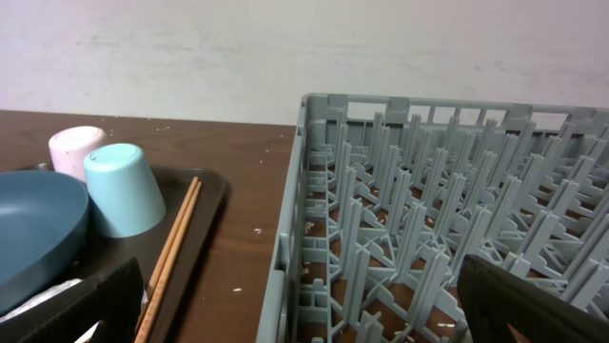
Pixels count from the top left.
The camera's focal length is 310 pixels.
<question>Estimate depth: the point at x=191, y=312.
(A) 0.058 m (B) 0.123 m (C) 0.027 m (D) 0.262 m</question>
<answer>(D)</answer>
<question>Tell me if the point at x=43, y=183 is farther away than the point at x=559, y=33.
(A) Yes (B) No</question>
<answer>(B)</answer>
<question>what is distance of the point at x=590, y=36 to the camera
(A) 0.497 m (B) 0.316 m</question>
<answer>(A)</answer>
